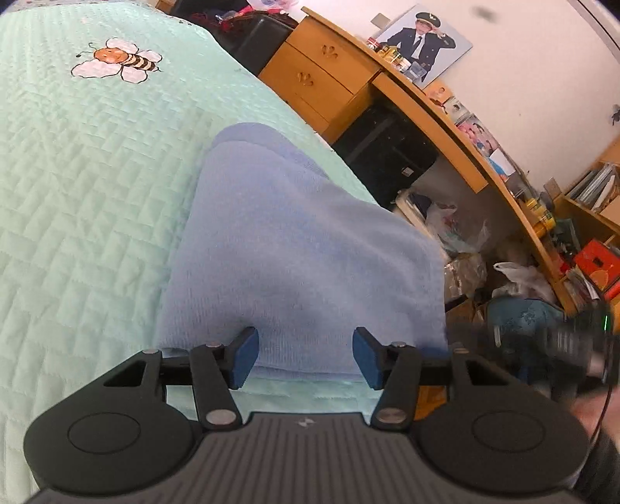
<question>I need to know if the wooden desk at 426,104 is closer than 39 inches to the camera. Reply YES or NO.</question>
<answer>YES.</answer>
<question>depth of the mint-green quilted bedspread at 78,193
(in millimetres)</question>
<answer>142</answer>
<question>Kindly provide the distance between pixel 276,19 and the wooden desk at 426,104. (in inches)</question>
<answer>26.9</answer>
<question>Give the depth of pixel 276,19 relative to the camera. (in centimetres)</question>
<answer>83.2</answer>
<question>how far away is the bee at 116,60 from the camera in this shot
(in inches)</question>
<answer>9.5</answer>
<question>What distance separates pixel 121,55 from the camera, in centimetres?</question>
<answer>25.4</answer>
